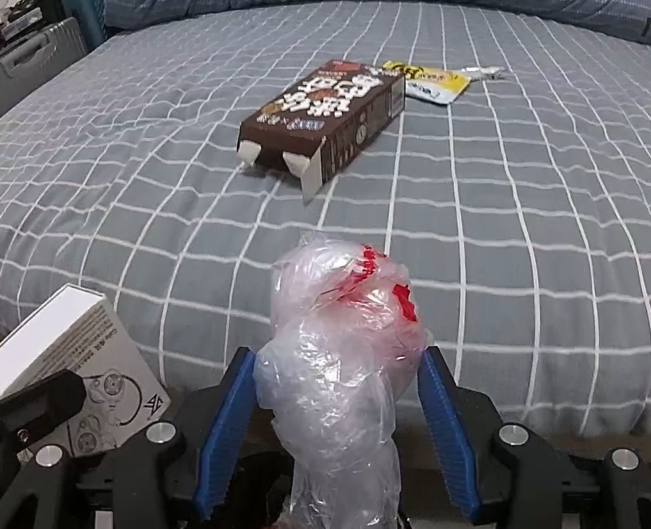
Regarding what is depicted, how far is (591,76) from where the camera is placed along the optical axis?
47.2 centimetres

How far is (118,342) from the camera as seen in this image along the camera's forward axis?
148 millimetres

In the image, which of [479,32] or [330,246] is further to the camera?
[479,32]

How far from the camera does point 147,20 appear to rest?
909 mm

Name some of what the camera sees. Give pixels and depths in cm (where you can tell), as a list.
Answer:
- small silvery wrapper (482,72): 43.2 cm
- yellow packet (428,77): 43.3 cm
- carton (56,344): 12.3 cm
- crumpled clear plastic bag (342,389)

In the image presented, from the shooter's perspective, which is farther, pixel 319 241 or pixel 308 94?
pixel 308 94

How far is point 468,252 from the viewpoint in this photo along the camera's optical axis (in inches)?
9.67

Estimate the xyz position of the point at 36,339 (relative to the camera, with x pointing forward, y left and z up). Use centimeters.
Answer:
(12.5, 11.6, -3.0)

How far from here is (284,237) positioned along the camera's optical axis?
0.275m

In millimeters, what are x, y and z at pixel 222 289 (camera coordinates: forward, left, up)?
(257, 69, -16)

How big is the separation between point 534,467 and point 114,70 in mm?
910

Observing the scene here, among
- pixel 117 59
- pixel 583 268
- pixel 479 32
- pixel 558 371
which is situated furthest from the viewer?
pixel 117 59

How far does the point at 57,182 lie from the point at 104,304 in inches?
13.31

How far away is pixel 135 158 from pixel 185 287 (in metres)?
0.203

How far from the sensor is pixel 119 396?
0.486ft

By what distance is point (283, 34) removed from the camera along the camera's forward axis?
67.7 cm

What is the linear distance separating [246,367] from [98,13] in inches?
51.58

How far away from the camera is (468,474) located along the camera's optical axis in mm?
64
